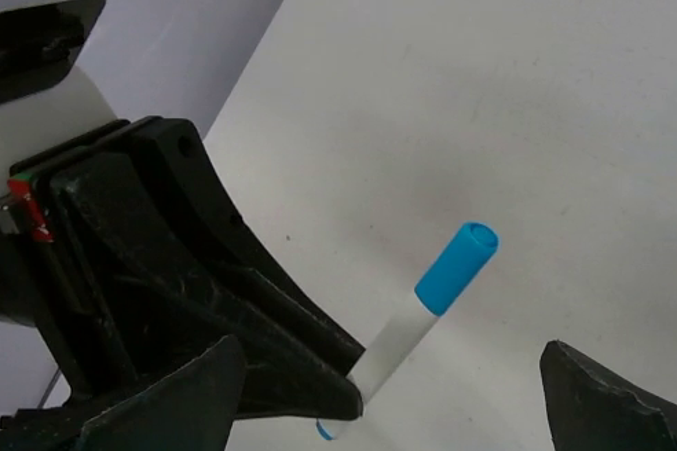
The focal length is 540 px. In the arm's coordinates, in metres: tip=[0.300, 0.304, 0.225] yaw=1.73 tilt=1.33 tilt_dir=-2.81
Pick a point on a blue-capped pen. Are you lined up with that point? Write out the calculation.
Blue-capped pen: at (474, 245)
Going straight down, the gripper lands at: (613, 434)
Gap right in the image ≈ 0.026 m, ignoring height (the point only appears left of the landing spot because of the viewpoint)
Gap up in the image ≈ 0.028 m
Image right, in the arm's axes = (cos(yaw), sin(yaw)) = (cos(1.73), sin(1.73)) = (-0.159, 0.987)
Image up, in the arm's axes = (-sin(yaw), cos(yaw)) = (-0.987, -0.159)
Move = gap right × image right + gap up × image up = 0.026 × (-0.159, 0.987) + 0.028 × (-0.987, -0.159) = (-0.032, 0.021) m
Target = tip + move = (0.300, 0.304) + (-0.032, 0.021) = (0.268, 0.325) m
Length of the move = √((-0.032)² + 0.021²) = 0.038 m
Lined up (within 0.02 m)? 0.038 ≥ 0.02, so no
